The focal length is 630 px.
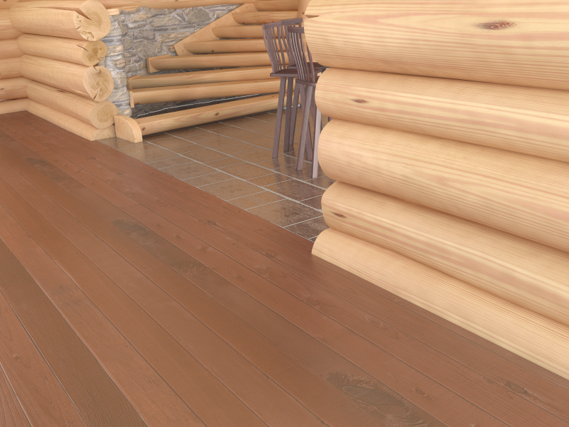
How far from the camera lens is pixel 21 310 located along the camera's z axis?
352 cm

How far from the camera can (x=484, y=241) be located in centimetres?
313

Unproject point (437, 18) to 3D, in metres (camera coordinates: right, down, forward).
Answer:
(0.71, -0.91, 2.98)

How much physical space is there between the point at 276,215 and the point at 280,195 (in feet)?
1.61

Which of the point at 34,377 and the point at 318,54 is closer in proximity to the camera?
the point at 34,377

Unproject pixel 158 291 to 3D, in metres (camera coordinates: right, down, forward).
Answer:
(-0.75, 0.46, 3.69)

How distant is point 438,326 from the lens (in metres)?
3.21

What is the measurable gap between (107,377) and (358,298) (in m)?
1.43

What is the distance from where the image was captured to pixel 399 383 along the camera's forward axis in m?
2.76

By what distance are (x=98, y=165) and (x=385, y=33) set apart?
4125 mm

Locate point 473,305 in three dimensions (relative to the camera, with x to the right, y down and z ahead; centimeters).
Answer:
(94, 46, 316)

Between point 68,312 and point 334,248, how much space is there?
1.65 m

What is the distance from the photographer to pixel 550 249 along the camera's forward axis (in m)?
2.92

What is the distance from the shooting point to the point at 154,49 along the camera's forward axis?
9.13m

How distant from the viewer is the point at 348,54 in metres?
3.56

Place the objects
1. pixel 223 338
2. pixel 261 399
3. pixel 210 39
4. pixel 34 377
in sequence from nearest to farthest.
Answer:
1. pixel 261 399
2. pixel 34 377
3. pixel 223 338
4. pixel 210 39

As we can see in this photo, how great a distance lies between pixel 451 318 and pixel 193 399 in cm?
139

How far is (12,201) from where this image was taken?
5.47 m

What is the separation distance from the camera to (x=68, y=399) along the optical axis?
107 inches

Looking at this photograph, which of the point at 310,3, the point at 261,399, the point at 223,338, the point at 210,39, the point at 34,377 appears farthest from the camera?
the point at 210,39

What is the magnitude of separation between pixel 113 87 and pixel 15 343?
4950 millimetres

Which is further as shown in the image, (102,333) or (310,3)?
(310,3)

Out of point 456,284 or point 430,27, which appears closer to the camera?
point 430,27
